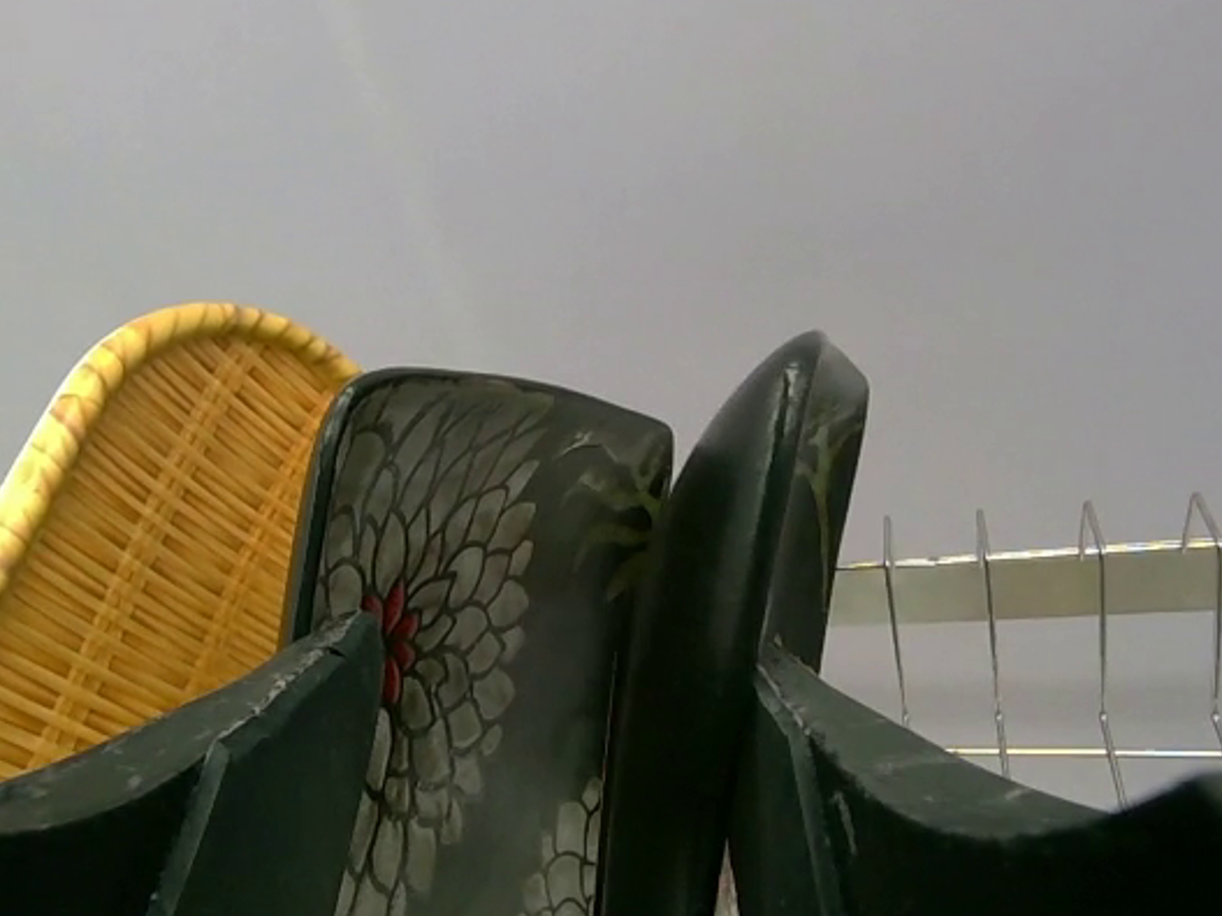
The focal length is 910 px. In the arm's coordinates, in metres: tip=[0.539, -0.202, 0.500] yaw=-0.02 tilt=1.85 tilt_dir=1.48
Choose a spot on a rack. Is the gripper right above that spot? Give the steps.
Rack: at (1216, 573)
Where the gripper would land: (539, 632)
Error right in the picture ≈ 0.182 m
Error up in the picture ≈ 0.115 m
Picture right, in the arm's axes = (cos(yaw), sin(yaw)) = (cos(-0.02), sin(-0.02)) = (1.000, -0.020)
Picture up, in the arm's axes = (-sin(yaw), cos(yaw)) = (0.020, 1.000)
Move = error right * picture right + error up * picture up = 0.182 * (1.000, -0.020) + 0.115 * (0.020, 1.000) = (0.184, 0.111) m
Target = tip + move = (0.539, -0.202) + (0.184, 0.111) = (0.723, -0.091) m
Length of the move = sqrt(0.184^2 + 0.111^2) = 0.215 m
Lined up (within 0.02 m)? 0.215 >= 0.02, so no
